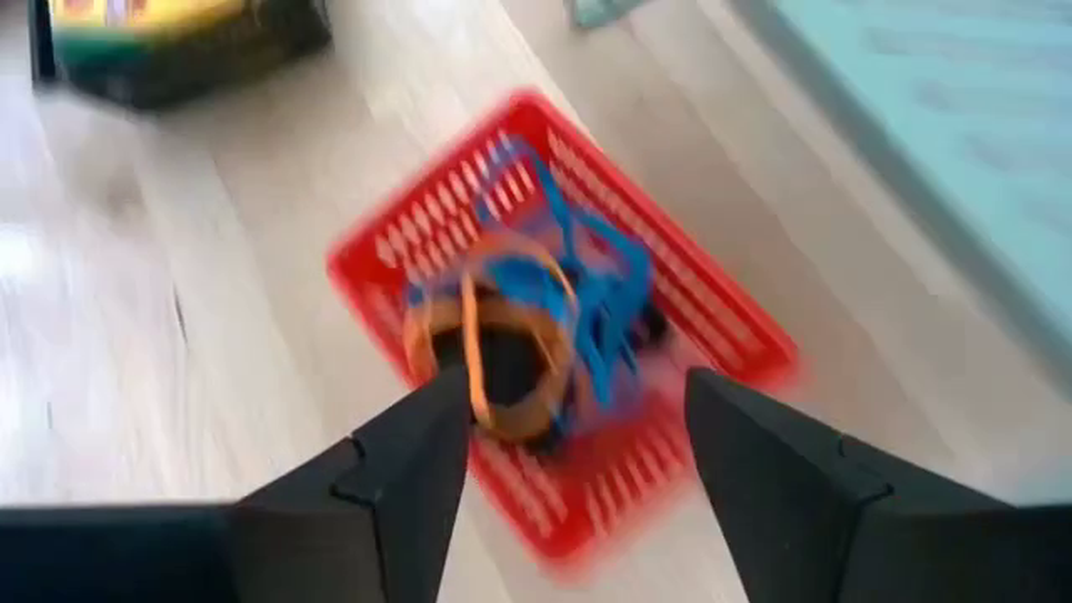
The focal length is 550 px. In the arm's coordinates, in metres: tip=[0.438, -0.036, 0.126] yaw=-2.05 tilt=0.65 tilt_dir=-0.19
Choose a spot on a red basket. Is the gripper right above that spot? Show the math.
Red basket: at (572, 503)
Where the gripper would land: (620, 416)
Offset right in the image: about -0.021 m
Offset up in the image: about -0.033 m
Image right, in the arm's axes = (cos(yaw), sin(yaw)) = (cos(-2.05), sin(-2.05)) = (-0.461, -0.887)
Image up, in the arm's axes = (-sin(yaw), cos(yaw)) = (0.887, -0.461)
Move = offset right * image right + offset up * image up = -0.021 * (-0.461, -0.887) + (-0.033) * (0.887, -0.461) = (-0.020, 0.034) m
Goal = tip + move = (0.438, -0.036) + (-0.020, 0.034) = (0.418, -0.002) m
Distance to move = sqrt((-0.020)^2 + 0.034^2) = 0.039 m
Lined up (within 0.02 m)? 0.039 >= 0.02, so no
